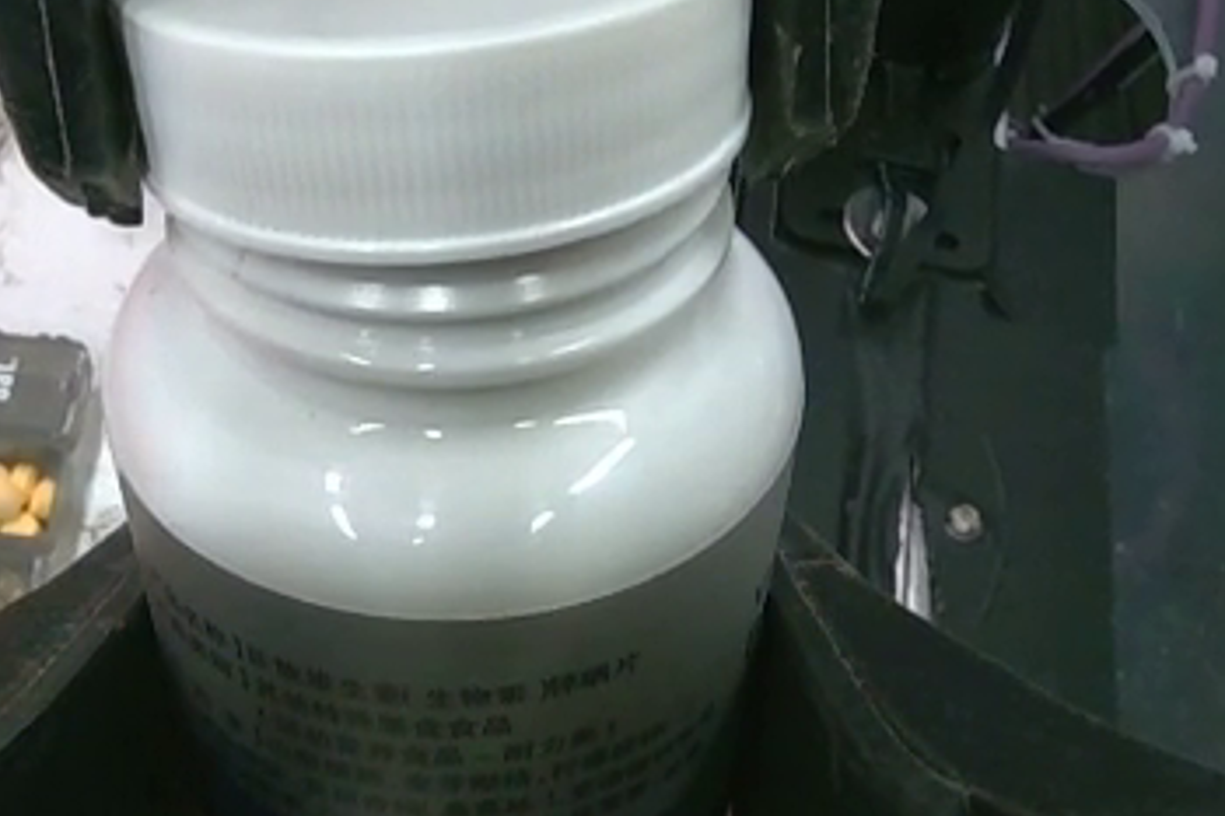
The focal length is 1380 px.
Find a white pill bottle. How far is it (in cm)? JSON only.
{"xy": [460, 390], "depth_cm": 7.9}
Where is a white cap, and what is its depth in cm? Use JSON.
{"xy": [435, 50], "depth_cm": 6.7}
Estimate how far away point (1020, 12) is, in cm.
46.3
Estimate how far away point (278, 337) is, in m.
0.078
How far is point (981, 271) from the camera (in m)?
0.437
